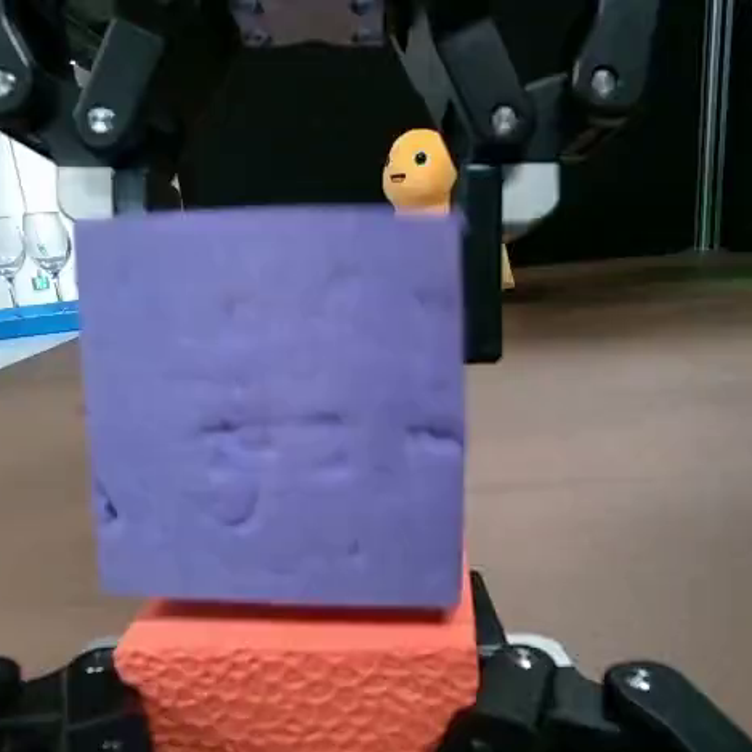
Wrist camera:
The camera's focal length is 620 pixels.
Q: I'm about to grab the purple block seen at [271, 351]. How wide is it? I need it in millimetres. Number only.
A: 57
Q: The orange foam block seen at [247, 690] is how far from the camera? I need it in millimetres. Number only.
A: 100
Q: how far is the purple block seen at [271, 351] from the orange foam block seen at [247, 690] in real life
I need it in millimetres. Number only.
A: 55
